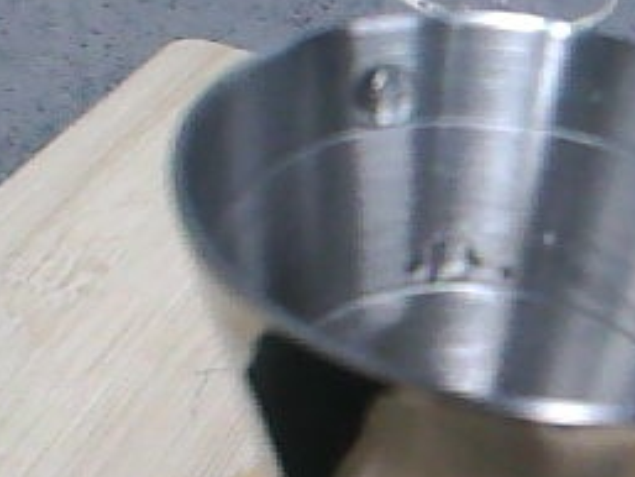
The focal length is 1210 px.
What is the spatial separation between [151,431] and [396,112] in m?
0.138

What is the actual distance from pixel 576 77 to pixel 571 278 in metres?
0.017

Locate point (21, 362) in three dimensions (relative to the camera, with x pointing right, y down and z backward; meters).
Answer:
(-0.054, 0.023, -0.233)

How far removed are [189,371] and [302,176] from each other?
14.8cm

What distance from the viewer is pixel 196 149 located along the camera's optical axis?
8.1 cm

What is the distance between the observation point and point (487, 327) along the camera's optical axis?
0.104 metres

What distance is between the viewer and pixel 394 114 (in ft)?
0.309

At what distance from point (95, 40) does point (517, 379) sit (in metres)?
0.302

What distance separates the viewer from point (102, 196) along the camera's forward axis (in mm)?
282

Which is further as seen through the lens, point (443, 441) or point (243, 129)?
point (243, 129)

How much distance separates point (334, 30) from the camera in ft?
0.293

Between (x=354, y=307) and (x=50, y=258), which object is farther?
(x=50, y=258)

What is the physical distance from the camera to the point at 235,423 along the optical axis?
22.4 centimetres

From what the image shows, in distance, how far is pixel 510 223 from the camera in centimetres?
10.0

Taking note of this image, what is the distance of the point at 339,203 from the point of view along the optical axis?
0.309ft

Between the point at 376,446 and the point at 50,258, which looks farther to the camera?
the point at 50,258

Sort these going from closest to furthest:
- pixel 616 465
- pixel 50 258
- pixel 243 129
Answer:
1. pixel 616 465
2. pixel 243 129
3. pixel 50 258

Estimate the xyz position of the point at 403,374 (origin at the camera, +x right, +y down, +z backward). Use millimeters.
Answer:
(4, 7, -63)

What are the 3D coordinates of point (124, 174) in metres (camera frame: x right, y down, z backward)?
(-0.044, -0.015, -0.290)

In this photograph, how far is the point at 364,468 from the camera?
0.231 ft

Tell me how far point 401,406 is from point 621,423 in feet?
0.038

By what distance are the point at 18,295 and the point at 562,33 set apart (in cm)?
17.7

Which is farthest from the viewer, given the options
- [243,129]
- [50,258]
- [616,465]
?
[50,258]
